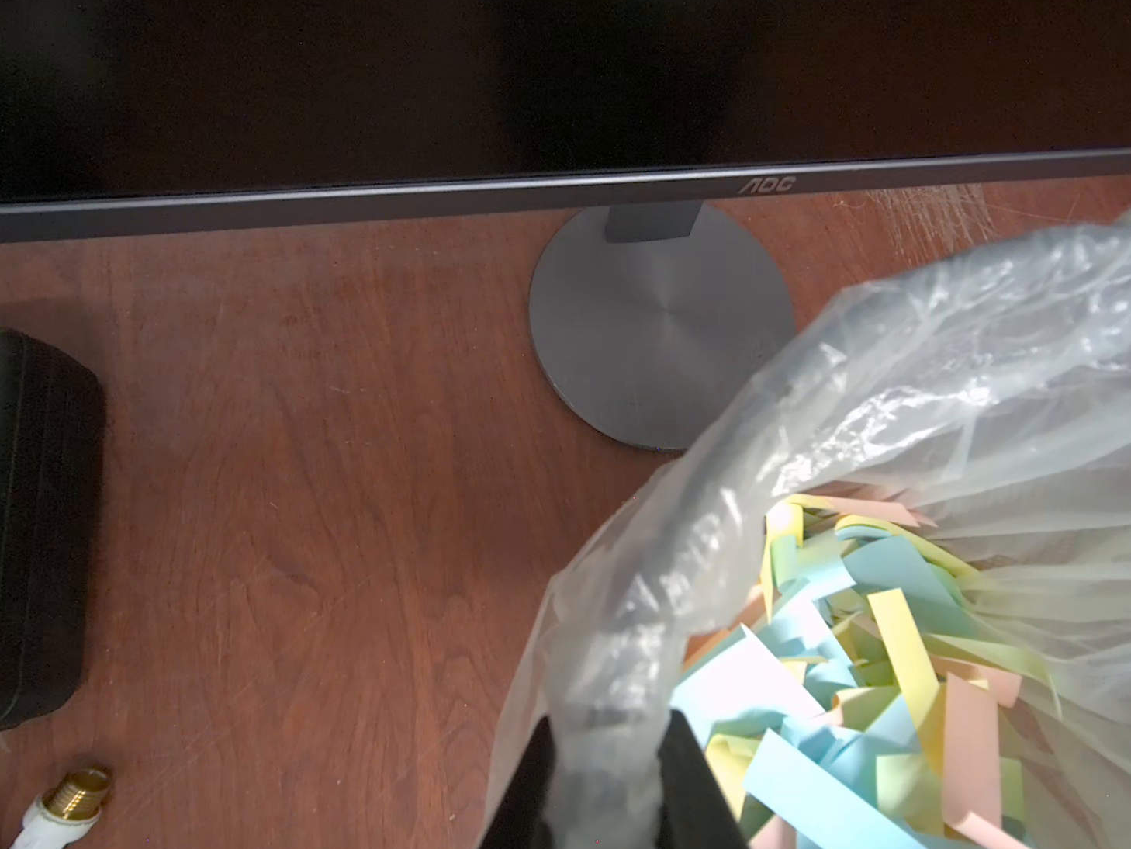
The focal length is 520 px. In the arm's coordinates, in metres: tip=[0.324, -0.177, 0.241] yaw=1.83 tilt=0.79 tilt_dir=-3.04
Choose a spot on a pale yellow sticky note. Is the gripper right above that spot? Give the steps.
Pale yellow sticky note: pixel (887, 604)
Spot straight below the gripper: (617, 720)
Error right in the image ≈ 0.106 m
Error up in the image ≈ 0.018 m
Image right, in the arm's axes = (cos(yaw), sin(yaw)) = (cos(1.83), sin(1.83)) = (-0.256, 0.967)
Image up, in the arm's axes = (-sin(yaw), cos(yaw)) = (-0.967, -0.256)
Move = error right × image right + error up × image up = 0.106 × (-0.256, 0.967) + 0.018 × (-0.967, -0.256) = (-0.045, 0.098) m
Target = tip + move = (0.324, -0.177) + (-0.045, 0.098) = (0.279, -0.079) m
Distance to move = √((-0.045)² + 0.098²) = 0.108 m
Lined up (within 0.02 m)? 0.108 ≥ 0.02, so no
